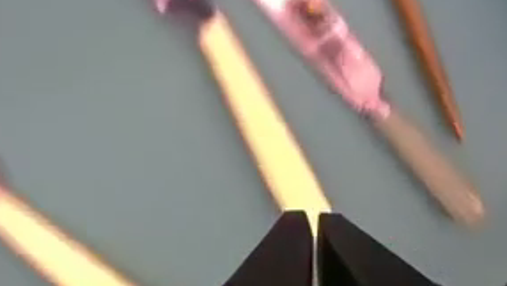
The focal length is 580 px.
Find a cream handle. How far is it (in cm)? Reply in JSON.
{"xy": [261, 127], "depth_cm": 23.9}
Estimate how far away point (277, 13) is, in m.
0.228
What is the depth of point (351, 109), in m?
0.264
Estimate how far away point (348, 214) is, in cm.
29.1
